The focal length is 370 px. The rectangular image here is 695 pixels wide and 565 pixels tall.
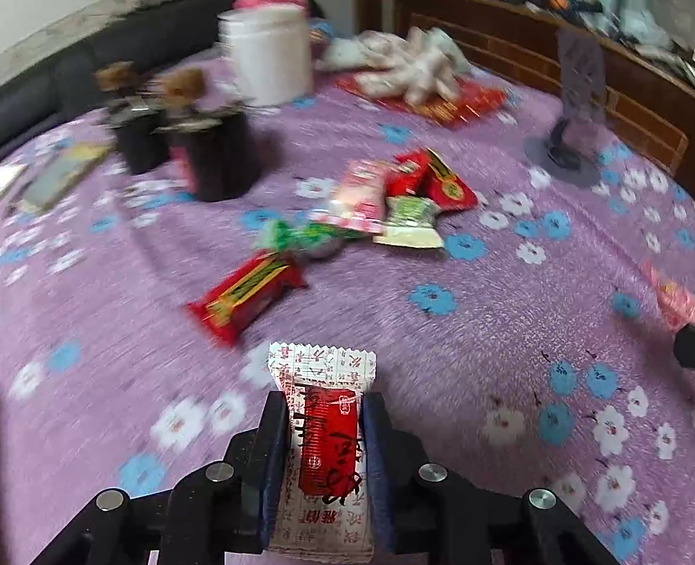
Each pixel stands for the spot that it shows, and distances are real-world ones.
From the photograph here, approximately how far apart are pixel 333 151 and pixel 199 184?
106 mm

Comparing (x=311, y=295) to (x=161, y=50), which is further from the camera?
(x=161, y=50)

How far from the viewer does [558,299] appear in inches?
7.32

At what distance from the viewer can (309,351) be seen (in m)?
0.129

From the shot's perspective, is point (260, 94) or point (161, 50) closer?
point (260, 94)

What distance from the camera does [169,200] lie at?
0.795 feet

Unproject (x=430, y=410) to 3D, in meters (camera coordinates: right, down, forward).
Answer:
(0.037, 0.055, 0.148)

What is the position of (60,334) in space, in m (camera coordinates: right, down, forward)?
(-0.173, 0.029, 0.170)

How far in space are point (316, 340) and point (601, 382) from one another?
0.494 ft

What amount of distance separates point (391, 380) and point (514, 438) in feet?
0.205

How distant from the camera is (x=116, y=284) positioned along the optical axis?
193mm

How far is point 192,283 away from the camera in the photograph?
0.193 meters

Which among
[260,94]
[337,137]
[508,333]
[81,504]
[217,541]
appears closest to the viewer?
[217,541]

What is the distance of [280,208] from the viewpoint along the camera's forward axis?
231mm

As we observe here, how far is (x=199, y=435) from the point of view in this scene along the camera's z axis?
140mm

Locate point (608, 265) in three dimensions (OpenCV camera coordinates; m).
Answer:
(0.178, -0.015, 0.203)

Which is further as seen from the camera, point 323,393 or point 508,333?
point 508,333

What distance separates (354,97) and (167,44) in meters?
1.104

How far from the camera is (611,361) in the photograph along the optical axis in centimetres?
15.9

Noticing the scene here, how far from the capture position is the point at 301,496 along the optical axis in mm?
92

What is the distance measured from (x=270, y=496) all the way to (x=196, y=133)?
0.684 feet

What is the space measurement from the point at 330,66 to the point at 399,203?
285 millimetres

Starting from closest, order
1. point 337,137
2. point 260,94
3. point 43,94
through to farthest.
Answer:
point 337,137
point 260,94
point 43,94
